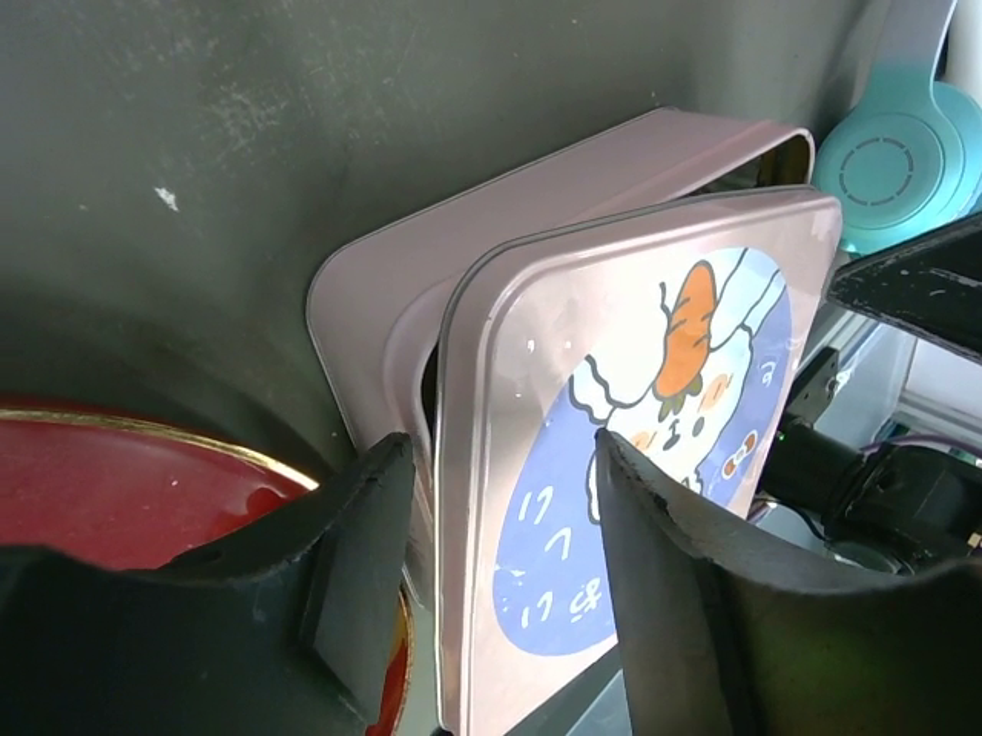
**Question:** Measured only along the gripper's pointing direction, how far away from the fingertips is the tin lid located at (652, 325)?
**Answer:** About 40 millimetres

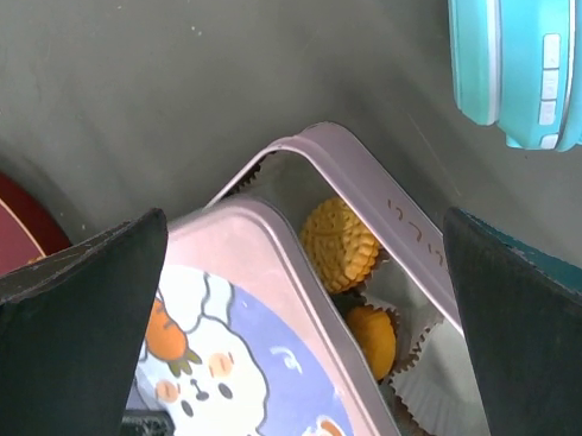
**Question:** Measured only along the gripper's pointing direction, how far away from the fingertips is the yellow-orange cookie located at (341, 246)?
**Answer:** About 29 millimetres

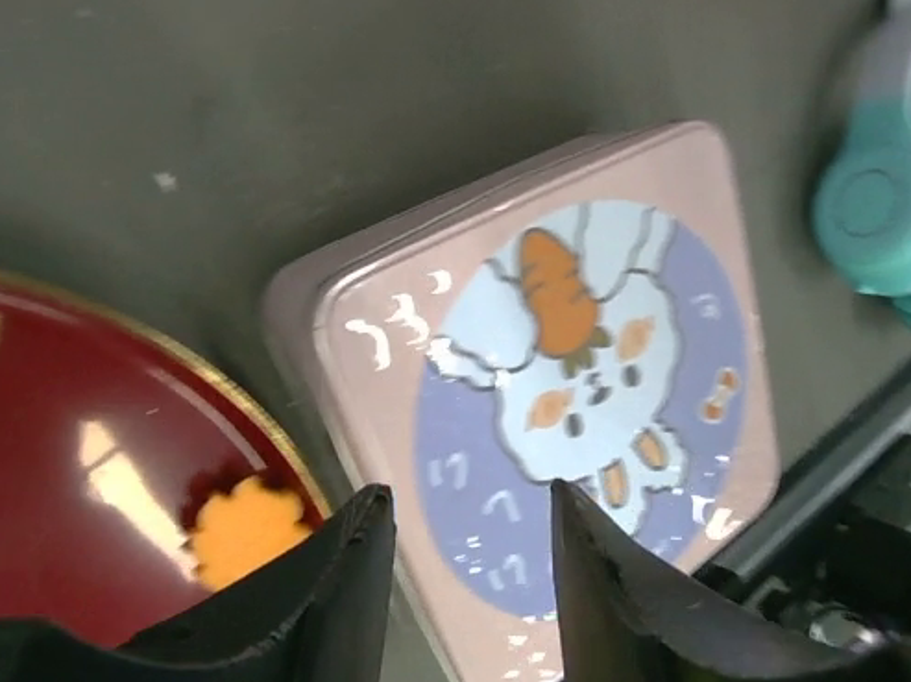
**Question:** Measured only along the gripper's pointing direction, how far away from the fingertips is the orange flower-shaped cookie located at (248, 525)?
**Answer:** About 55 millimetres

